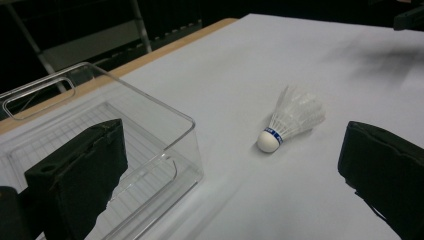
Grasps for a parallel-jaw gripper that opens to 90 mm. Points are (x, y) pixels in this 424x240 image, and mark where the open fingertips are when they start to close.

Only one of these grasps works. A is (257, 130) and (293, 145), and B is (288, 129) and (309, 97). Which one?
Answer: A

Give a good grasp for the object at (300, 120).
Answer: [[269, 104], [333, 123]]

